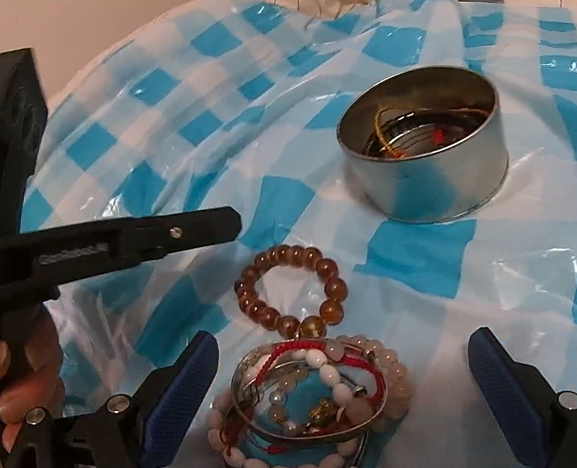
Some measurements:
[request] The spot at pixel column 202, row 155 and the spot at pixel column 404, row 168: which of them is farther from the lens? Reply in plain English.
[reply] Between the spot at pixel column 404, row 168 and the spot at pixel column 202, row 155, the one that lies farther from the camera is the spot at pixel column 202, row 155.
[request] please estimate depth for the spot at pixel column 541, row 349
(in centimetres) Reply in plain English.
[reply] The estimated depth of the spot at pixel column 541, row 349 from the camera is 9.3 centimetres.
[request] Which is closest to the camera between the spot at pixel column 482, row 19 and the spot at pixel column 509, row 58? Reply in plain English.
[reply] Between the spot at pixel column 482, row 19 and the spot at pixel column 509, row 58, the one closer to the camera is the spot at pixel column 509, row 58.
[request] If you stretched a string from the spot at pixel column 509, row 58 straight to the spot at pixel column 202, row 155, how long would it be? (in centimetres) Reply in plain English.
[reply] Between the spot at pixel column 509, row 58 and the spot at pixel column 202, row 155, the distance is 30.2 centimetres.
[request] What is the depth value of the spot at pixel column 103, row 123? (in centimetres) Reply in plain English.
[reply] The image puts the spot at pixel column 103, row 123 at a depth of 35.0 centimetres.
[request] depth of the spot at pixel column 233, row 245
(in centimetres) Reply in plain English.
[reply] The camera depth at the spot at pixel column 233, row 245 is 23.4 centimetres.
